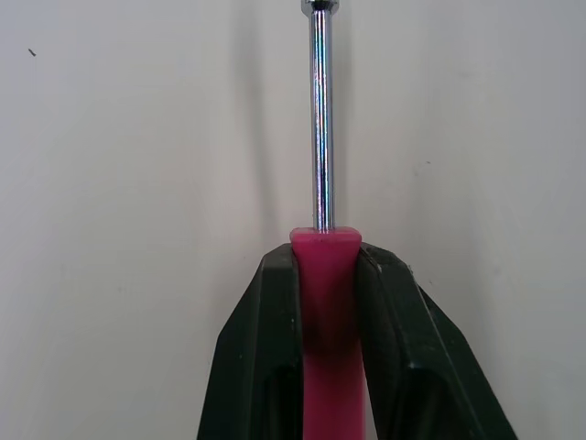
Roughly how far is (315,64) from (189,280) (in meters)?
0.085

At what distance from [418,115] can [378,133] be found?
1.8cm

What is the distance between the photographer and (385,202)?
0.438 feet

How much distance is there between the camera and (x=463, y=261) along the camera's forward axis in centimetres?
13.2

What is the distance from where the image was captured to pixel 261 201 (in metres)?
0.134

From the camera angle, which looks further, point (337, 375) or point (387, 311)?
point (337, 375)

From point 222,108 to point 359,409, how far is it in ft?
0.368

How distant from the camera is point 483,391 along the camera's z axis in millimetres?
58

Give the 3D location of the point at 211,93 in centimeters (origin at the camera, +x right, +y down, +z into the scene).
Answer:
(-3.2, -5.0, 14.0)

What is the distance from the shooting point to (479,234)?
134 mm

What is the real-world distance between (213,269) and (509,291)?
10.8 centimetres

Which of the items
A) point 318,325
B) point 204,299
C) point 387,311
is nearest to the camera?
point 387,311

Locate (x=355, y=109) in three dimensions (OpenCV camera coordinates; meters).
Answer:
(0.024, -0.043, 0.138)

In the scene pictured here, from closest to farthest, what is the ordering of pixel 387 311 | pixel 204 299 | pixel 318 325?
pixel 387 311 → pixel 318 325 → pixel 204 299

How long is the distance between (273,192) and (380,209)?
0.131ft

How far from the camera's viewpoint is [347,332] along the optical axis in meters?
0.087

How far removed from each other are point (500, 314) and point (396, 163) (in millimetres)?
67

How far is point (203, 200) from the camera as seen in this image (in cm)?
13.4

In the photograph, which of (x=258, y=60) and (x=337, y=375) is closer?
(x=337, y=375)

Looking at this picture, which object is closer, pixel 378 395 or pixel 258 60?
pixel 378 395

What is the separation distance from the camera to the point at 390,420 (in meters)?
0.065

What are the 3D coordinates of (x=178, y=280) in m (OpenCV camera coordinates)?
(-0.042, 0.021, 0.129)

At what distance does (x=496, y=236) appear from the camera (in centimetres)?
13.4
